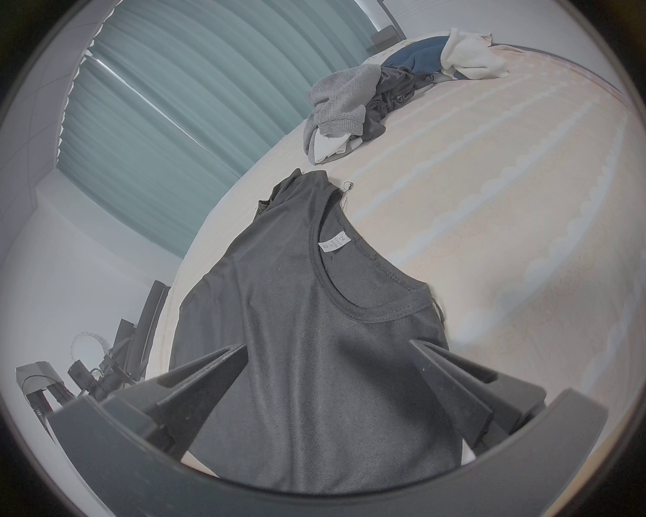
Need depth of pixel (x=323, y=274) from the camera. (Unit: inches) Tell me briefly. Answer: About 7.0 inches from the camera.
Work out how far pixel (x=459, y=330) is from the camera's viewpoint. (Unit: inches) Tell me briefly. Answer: 3.4 inches from the camera.
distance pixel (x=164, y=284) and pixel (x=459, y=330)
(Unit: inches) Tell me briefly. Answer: Straight line: 109.9 inches.
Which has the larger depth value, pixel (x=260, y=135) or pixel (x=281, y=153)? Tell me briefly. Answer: Looks like pixel (x=260, y=135).
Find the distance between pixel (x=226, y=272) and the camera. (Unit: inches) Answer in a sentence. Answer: Pixel (x=226, y=272) sits about 13.2 inches away.
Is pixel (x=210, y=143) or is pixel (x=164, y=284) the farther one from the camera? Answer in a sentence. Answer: Pixel (x=164, y=284) is deeper.
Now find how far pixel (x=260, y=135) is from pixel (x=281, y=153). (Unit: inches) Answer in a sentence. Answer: I get 31.9 inches.
